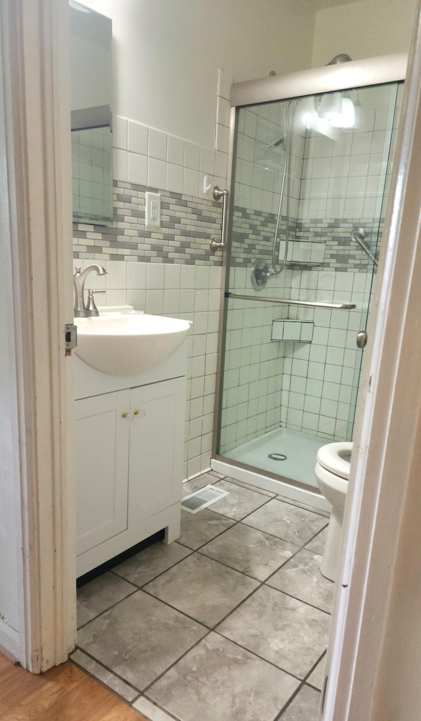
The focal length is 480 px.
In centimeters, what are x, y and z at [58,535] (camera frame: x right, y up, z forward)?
(-38, -44, 122)

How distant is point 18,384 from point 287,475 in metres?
1.64

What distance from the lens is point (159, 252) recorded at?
2.07m

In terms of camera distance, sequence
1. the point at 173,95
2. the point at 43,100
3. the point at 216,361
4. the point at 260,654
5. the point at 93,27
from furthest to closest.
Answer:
the point at 216,361
the point at 173,95
the point at 93,27
the point at 260,654
the point at 43,100

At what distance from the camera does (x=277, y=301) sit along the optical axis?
2.46 m

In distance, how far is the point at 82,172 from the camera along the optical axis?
171cm

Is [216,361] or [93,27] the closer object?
[93,27]

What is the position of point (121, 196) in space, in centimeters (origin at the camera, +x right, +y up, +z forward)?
(-35, 64, 187)

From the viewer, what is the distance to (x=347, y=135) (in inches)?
93.3

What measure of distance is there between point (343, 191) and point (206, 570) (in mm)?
1951

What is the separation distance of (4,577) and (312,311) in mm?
1957

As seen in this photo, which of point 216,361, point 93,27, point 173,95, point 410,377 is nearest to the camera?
point 410,377

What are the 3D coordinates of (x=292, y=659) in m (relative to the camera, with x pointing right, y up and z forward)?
(0.23, -0.85, 1.37)

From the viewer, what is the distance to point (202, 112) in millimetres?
2166

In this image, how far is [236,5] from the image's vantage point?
2236 millimetres

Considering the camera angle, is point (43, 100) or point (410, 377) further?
point (43, 100)

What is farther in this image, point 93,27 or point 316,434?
point 316,434

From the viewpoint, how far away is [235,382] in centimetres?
263

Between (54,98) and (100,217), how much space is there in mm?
782

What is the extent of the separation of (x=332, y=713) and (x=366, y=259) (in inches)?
82.7

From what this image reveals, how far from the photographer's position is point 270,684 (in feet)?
4.22

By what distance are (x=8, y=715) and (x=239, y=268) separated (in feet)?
6.46

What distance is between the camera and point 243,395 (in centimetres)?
271
